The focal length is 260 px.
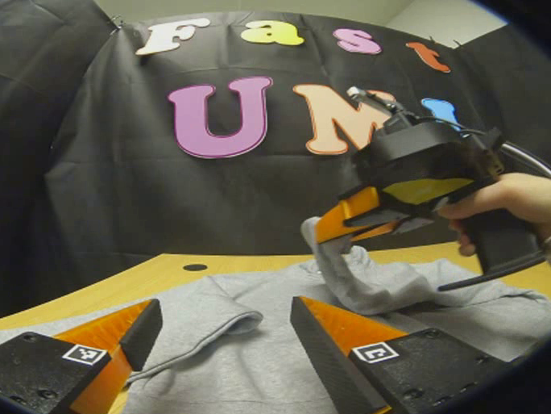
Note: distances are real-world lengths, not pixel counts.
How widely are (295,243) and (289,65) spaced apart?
2.093 ft

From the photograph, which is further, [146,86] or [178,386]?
[146,86]

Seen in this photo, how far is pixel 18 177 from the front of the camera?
1.347 feet

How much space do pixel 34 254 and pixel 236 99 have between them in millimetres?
786

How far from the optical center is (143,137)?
657 mm

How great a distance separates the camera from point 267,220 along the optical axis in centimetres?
68.6

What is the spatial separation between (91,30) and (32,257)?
94.6cm

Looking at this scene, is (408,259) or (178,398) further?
(408,259)

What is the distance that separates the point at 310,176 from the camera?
2.280 feet

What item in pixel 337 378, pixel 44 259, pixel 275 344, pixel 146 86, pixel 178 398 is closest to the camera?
pixel 337 378

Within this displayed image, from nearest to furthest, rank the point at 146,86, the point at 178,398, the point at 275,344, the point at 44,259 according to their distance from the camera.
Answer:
1. the point at 178,398
2. the point at 275,344
3. the point at 44,259
4. the point at 146,86

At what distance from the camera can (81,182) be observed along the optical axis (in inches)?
23.34

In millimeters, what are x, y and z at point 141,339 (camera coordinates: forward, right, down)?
(97, -61, 74)

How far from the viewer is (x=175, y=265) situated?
1.804 ft

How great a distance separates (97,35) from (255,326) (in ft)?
3.81

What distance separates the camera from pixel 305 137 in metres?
0.70

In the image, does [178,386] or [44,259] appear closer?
[178,386]

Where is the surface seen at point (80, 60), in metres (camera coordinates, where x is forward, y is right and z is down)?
(0.568, -0.654, -0.601)

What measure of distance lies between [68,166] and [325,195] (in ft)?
2.50

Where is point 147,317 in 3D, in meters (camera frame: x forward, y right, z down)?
(0.111, -0.064, 0.067)

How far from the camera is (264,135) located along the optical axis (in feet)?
2.24

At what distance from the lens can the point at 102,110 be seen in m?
0.64

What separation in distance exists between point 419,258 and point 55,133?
1100 millimetres
